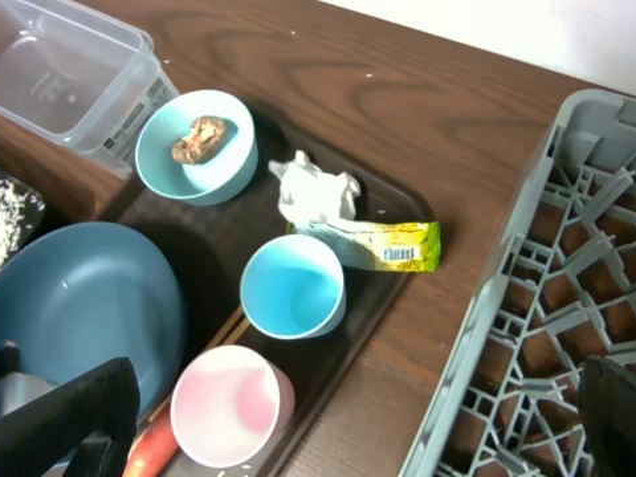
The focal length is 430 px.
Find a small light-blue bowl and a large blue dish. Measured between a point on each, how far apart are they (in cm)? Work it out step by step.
Small light-blue bowl: at (203, 184), depth ~ 44.8 cm
Large blue dish: at (80, 300), depth ~ 41.9 cm
Difference in the image plane ~ 16.1 cm
Depth difference = 44.8 - 41.9 = 2.9 cm
Total distance = sqrt(difference in the image plane**2 + depth difference**2) = sqrt(16.1**2 + 2.9**2) = 16.4 cm
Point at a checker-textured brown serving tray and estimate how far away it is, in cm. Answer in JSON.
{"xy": [210, 237], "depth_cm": 42.9}
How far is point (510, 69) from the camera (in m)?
0.455
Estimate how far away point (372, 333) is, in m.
0.378
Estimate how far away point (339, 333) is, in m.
0.380
